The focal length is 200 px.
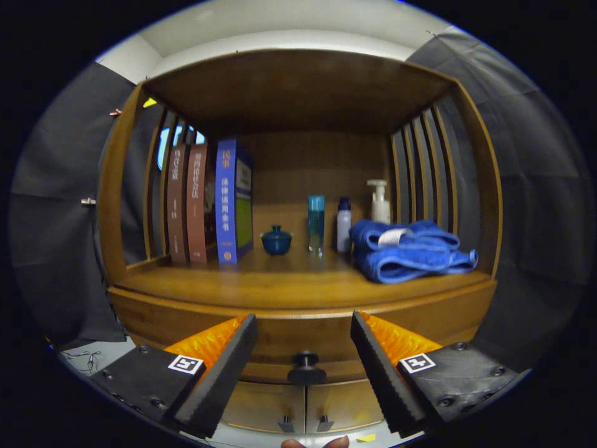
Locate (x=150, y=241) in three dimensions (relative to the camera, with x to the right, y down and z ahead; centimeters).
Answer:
(-25.9, 3.1, 28.5)

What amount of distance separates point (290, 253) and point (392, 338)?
0.361 meters

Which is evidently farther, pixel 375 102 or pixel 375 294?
pixel 375 102

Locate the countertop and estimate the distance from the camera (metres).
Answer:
[251,287], 0.240 metres

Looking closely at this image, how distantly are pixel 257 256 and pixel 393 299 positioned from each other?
0.300 metres

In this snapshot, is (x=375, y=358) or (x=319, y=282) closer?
(x=375, y=358)

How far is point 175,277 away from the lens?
25.5 cm

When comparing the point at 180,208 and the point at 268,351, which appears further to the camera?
the point at 180,208

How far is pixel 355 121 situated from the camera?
0.441m

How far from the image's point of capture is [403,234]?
25.1 cm

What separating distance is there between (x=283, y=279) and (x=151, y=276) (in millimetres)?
208

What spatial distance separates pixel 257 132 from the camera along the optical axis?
51.9 centimetres

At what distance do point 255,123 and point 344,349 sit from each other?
1.813ft

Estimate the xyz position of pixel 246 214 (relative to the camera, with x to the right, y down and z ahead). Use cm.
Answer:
(-12.1, -2.6, 46.3)

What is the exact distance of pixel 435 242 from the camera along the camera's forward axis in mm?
242

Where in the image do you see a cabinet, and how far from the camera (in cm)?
(300, 336), 16.5 cm

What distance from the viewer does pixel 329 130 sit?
20.09 inches

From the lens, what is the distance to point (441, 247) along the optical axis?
0.769 ft

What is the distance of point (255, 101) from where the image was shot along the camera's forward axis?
340 millimetres
